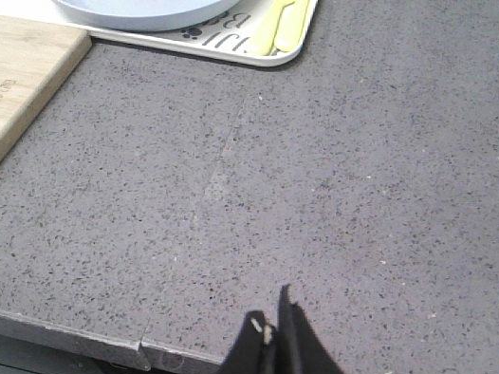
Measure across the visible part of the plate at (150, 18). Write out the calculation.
Actual span ≈ 13.8 cm
Edges: (67, 15), (216, 15)
Span in the image = 216 - 67 = 149 px
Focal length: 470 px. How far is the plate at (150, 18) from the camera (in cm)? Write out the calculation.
Depth = focal length × actual span / span in the image = 470 × 13.8 / 149 = 43.5 cm
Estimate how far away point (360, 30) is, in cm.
46.3
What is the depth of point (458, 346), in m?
0.271
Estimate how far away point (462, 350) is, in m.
0.270
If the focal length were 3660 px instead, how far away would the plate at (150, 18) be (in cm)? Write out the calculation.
Depth = focal length × actual span / span in the image = 3660 × 13.8 / 149 = 339.0 cm
